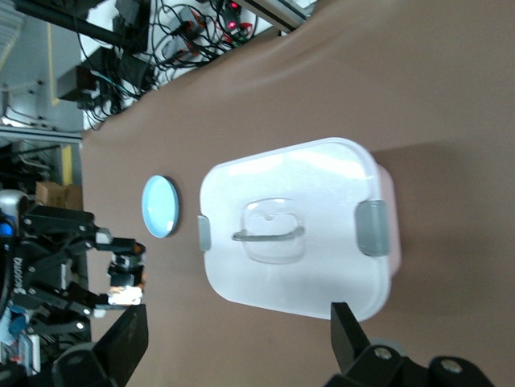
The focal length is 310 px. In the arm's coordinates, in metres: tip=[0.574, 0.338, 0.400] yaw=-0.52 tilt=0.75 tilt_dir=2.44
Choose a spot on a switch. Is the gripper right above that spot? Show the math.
Switch: at (127, 278)
Spot straight below the gripper: (433, 234)
Error right in the image ≈ -0.269 m
Error up in the image ≈ -0.043 m
Image right, in the arm's axes = (cos(yaw), sin(yaw)) = (cos(-0.52), sin(-0.52)) = (0.868, -0.497)
Image up, in the arm's axes = (-sin(yaw), cos(yaw)) = (0.497, 0.868)
Move = error right × image right + error up × image up = -0.269 × (0.868, -0.497) + (-0.043) × (0.497, 0.868) = (-0.255, 0.096) m
Target = tip + move = (0.574, 0.338) + (-0.255, 0.096) = (0.319, 0.434) m
Distance to move = √((-0.255)² + 0.096²) = 0.272 m
Lined up (within 0.02 m)? 0.272 ≥ 0.02, so no
